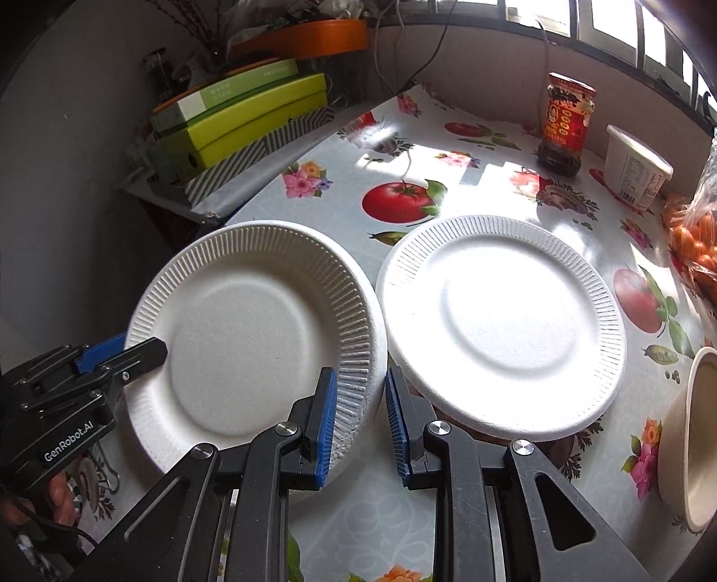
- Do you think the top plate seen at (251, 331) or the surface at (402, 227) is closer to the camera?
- the top plate seen at (251, 331)
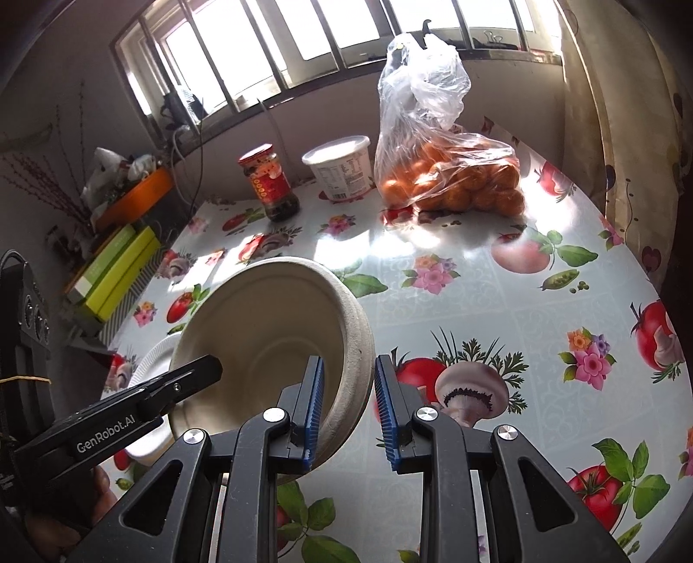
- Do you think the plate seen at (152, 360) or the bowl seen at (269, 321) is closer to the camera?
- the bowl
